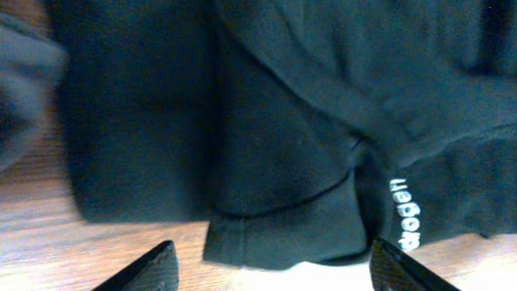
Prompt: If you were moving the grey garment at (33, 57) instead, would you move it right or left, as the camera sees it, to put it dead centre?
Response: Right

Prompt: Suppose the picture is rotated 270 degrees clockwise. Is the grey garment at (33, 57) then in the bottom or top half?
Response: Bottom

